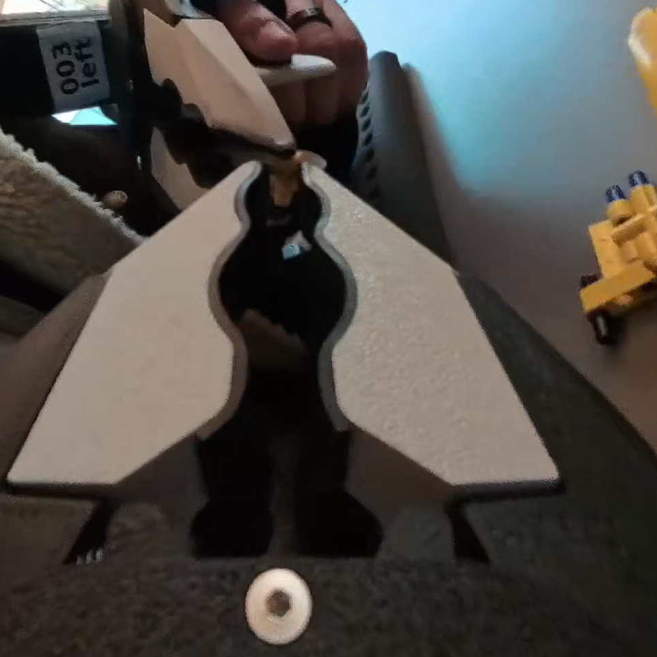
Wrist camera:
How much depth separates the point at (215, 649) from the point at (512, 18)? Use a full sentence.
The point at (512, 18) sits deeper in the scene than the point at (215, 649), by 0.238 meters.
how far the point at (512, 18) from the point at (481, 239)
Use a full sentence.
Between the point at (512, 18) and the point at (481, 239), the distance is 0.149 meters.
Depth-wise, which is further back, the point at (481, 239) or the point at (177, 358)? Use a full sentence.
For the point at (481, 239) versus the point at (177, 358), the deeper object is the point at (481, 239).
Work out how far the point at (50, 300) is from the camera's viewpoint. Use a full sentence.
The point at (50, 300) appears at a camera distance of 0.281 meters.
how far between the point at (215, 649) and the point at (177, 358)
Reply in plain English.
Straight-line distance, the point at (215, 649) to the point at (177, 358): 0.038 meters.
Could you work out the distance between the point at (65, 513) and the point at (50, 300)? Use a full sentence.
The estimated distance from the point at (50, 300) to the point at (65, 513) is 0.250 meters.
